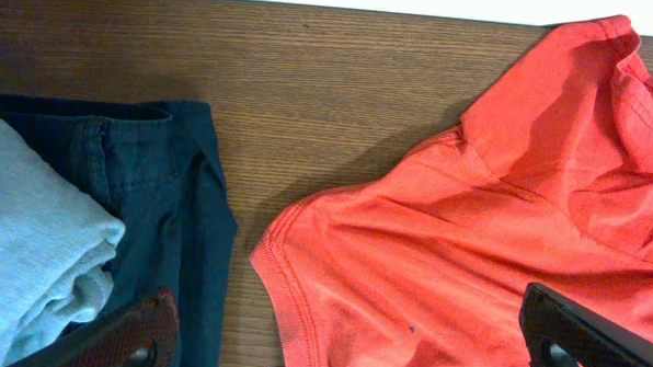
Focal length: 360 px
Q1. You're looking through the wrist camera. How would you move to aim straight at the navy garment at (135, 151) (millimetres)?
A1. left 114 mm; up 2 mm

Q2. How much lateral travel brings the tool tip in line with the grey garment at (61, 233) (millimetres)?
A2. left 127 mm

Q3. Would the hand remain short of the navy garment at (135, 151) following a 57 mm forward move along its axis? Return a boolean.
A3. true

Q4. Along the approach direction, how far is the grey garment at (61, 233) past the fingertips (millimetres)?
A4. 58 mm

